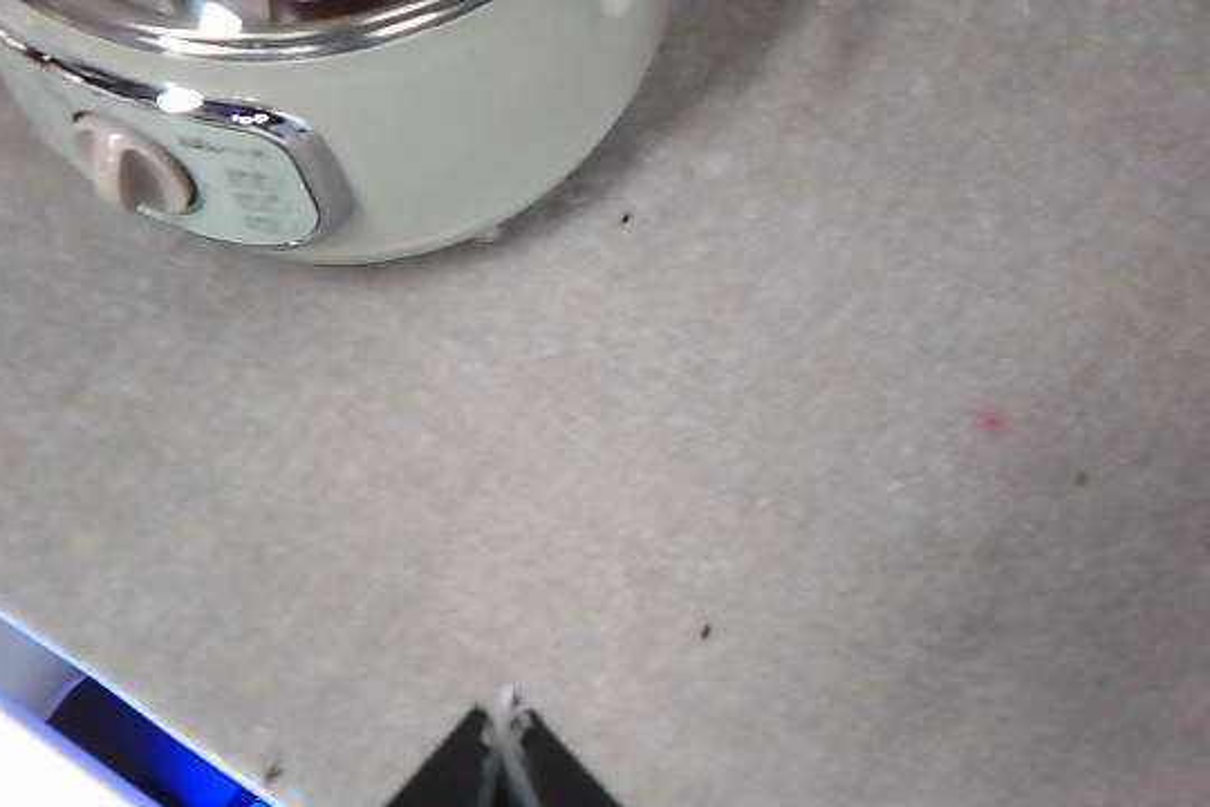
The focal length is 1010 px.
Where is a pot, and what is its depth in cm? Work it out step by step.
Position in the image: (451, 135)
Endpoints: (36, 132), (608, 132)
Size in the image = 608 - 36 = 572 px
Actual size ≈ 19.6 cm
Distance from the camera = focal length * actual size / size in the image = 1010 * 19.6 / 572 = 34.6 cm
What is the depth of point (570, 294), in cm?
39.6
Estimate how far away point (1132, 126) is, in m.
0.400
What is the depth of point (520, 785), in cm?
10.5
